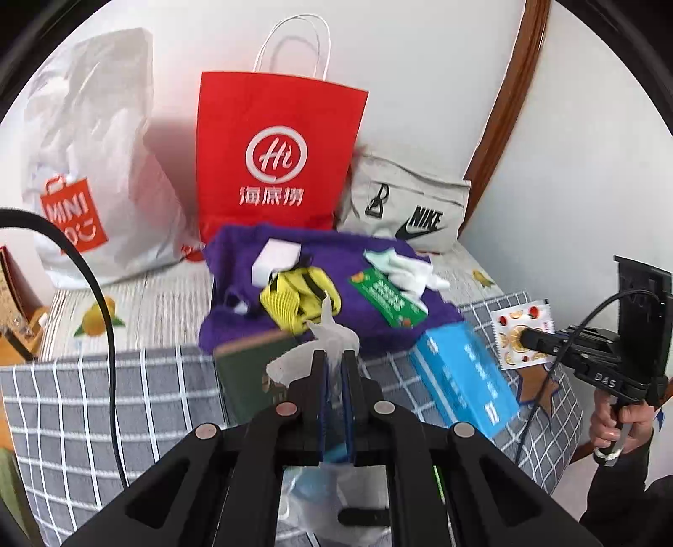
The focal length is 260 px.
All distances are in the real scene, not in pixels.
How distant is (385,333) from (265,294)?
146 mm

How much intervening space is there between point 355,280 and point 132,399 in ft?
1.130

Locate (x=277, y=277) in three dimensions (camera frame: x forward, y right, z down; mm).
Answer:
(278, -59, -16)

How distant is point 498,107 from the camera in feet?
1.557

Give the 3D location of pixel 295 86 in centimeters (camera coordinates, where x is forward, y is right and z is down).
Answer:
(24.6, -4.6, -25.9)

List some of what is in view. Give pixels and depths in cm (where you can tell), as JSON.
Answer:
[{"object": "clear bag", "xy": [332, 337]}, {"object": "red bag", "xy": [278, 156], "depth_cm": 31.4}, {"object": "fruit packet", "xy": [522, 333], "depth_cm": 18.7}]

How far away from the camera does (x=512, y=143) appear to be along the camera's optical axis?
513 mm

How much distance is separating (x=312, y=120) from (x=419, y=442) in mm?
357

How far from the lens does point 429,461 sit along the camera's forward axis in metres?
0.054

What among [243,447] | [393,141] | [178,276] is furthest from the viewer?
[393,141]

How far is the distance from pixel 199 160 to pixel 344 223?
0.916ft

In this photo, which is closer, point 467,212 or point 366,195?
point 366,195

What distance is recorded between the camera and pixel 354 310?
14.13 inches

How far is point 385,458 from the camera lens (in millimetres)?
66

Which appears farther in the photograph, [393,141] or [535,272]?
[535,272]

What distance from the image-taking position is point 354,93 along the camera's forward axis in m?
0.274

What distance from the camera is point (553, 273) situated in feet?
1.661

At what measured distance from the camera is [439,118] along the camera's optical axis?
488 mm
